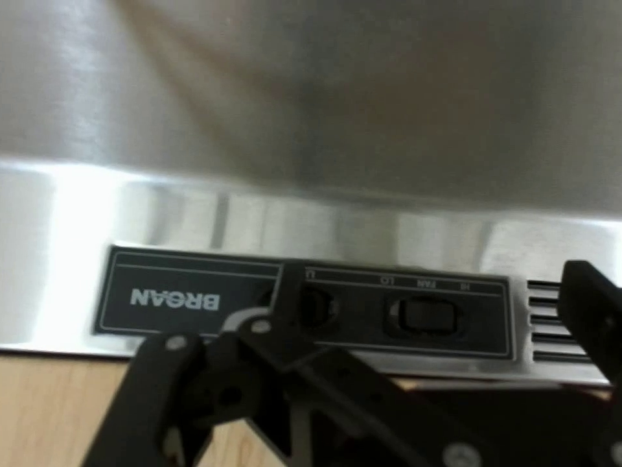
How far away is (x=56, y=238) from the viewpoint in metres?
0.167

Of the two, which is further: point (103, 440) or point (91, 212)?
point (91, 212)

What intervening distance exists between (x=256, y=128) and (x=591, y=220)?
133 millimetres

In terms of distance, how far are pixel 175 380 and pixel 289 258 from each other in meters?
0.078

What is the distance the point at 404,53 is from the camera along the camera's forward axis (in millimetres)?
130

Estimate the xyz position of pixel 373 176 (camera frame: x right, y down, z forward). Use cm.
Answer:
(2.3, -2.0, 16.9)

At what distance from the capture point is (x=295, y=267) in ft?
0.489

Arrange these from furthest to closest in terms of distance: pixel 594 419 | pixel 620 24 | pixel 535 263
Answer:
pixel 535 263
pixel 620 24
pixel 594 419

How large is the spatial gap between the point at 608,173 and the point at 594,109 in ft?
0.106

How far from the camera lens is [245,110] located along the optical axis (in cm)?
14.9

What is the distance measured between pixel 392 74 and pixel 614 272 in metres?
0.118

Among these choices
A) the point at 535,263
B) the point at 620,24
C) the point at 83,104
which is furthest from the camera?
the point at 535,263

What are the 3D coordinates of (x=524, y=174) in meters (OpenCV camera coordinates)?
(0.076, -0.021, 0.164)

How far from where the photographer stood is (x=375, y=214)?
0.578ft

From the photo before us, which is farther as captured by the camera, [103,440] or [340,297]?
[340,297]

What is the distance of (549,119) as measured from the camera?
0.144 meters

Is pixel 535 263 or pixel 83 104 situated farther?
pixel 535 263

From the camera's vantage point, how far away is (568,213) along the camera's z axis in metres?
0.178

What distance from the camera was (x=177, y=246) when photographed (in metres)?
0.169

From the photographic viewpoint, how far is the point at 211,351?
0.377ft

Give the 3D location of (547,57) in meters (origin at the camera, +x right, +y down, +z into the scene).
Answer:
(0.066, -0.049, 0.127)

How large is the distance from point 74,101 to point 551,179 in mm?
160

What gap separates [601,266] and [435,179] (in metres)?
0.075
